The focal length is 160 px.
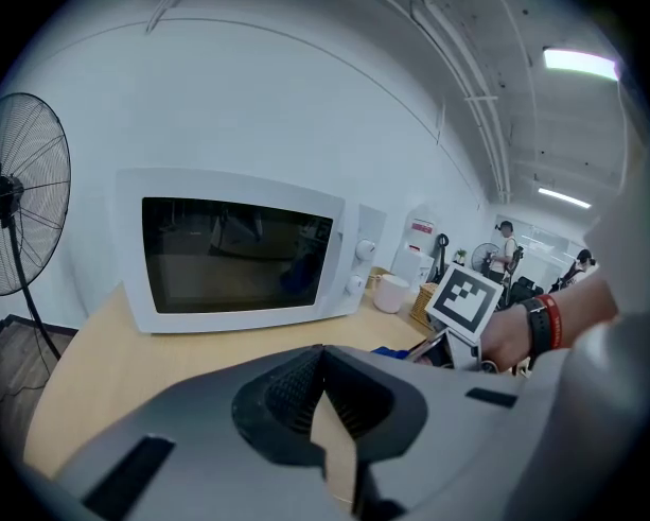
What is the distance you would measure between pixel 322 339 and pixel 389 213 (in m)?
1.257

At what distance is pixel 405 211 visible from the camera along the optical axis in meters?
1.368

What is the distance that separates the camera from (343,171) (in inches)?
37.96

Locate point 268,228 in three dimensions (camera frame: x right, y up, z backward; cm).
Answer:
(-7.8, 4.5, -21.5)

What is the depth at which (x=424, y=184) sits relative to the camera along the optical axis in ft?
4.564

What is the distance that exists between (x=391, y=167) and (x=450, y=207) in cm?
131.7

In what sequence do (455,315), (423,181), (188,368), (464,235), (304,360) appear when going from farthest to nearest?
(464,235) > (423,181) > (188,368) > (455,315) > (304,360)

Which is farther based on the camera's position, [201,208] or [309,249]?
[309,249]

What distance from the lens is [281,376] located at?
6.4cm

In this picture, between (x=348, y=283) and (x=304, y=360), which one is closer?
(x=304, y=360)

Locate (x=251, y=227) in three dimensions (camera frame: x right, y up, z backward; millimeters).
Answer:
(-99, 45, -203)

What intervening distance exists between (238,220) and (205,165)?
2.480 ft

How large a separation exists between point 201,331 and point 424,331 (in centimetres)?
50.4

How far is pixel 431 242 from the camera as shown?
1371mm

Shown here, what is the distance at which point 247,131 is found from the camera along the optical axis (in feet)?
2.115

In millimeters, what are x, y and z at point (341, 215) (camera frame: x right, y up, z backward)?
(28, 73, -257)

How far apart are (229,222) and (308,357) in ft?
0.606

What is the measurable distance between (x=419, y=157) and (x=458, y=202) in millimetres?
1251

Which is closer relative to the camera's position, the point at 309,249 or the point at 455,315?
the point at 455,315

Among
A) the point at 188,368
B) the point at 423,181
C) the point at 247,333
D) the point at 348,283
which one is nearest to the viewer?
the point at 188,368

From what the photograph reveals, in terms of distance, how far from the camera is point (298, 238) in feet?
0.794

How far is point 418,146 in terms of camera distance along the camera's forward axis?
121.1 centimetres

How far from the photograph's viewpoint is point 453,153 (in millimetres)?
1529
